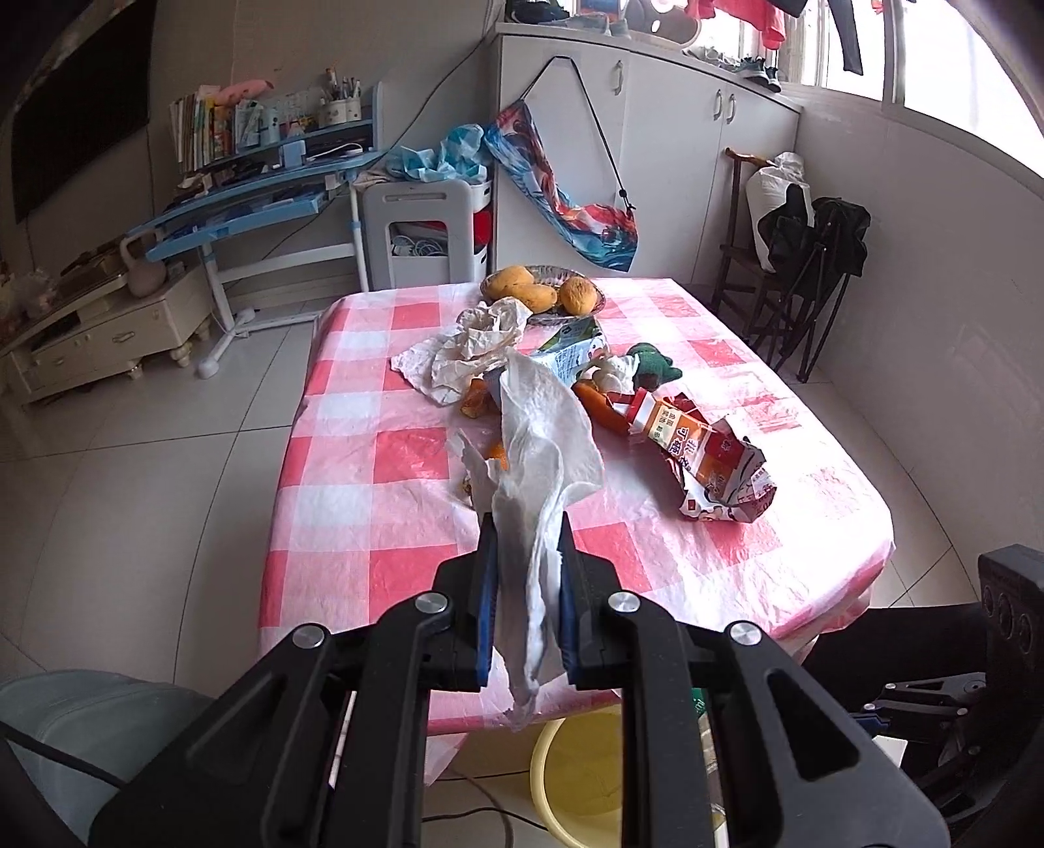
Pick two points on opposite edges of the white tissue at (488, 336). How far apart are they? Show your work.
Real span ≈ 12.6 cm
Edges: (413, 386), (530, 310)
Apparent span = √((530 - 413)² + (386 - 310)²) = 140 px
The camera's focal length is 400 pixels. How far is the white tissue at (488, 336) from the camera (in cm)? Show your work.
Distance from the camera = focal length · real span / apparent span = 400 · 12.6 / 140 = 36.0 cm
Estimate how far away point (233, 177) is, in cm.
94.2
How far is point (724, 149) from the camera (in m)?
1.056
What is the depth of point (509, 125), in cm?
93.7
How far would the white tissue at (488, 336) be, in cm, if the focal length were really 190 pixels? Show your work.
Distance from the camera = focal length · real span / apparent span = 190 · 12.6 / 140 = 17.1 cm
